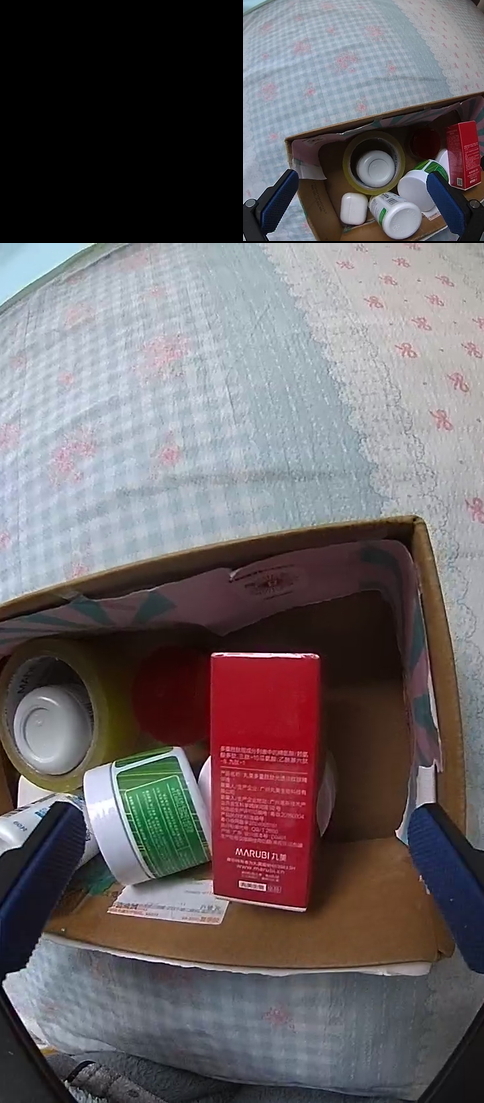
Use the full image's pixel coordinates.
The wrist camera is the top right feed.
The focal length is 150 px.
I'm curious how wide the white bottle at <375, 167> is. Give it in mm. about 55 mm
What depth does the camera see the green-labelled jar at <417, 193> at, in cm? about 19.2 cm
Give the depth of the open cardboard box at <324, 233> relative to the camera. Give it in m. about 0.156 m
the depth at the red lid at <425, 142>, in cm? about 23.0 cm
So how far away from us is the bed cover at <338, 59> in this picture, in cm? about 27.9 cm
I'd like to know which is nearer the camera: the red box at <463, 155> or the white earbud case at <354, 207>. the red box
